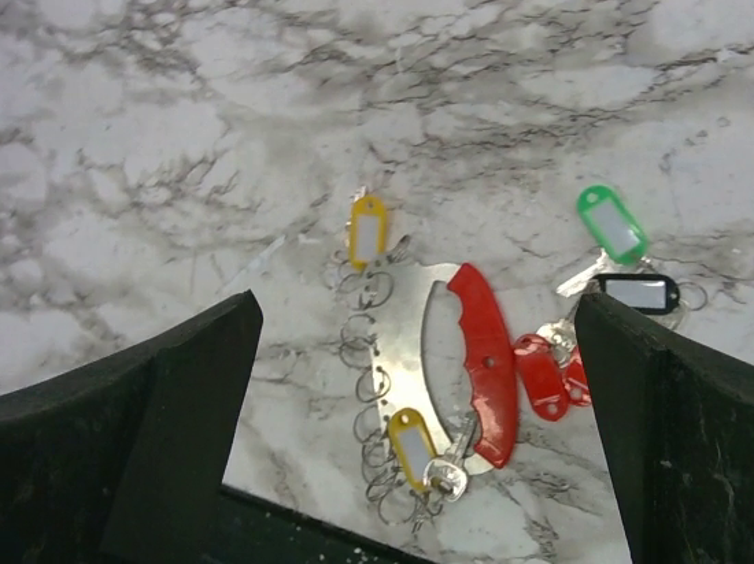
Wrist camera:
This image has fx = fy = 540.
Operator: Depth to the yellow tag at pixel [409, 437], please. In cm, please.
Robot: About 32.5 centimetres.
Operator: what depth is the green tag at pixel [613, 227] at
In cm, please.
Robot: About 29.5 centimetres.
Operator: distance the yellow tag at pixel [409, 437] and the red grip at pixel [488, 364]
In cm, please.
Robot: About 6.8 centimetres.
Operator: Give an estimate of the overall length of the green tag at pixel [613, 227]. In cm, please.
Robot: About 4.8 centimetres.
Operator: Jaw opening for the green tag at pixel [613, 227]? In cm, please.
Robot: About 2.3 centimetres.
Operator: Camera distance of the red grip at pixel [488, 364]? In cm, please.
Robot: About 31.2 centimetres.
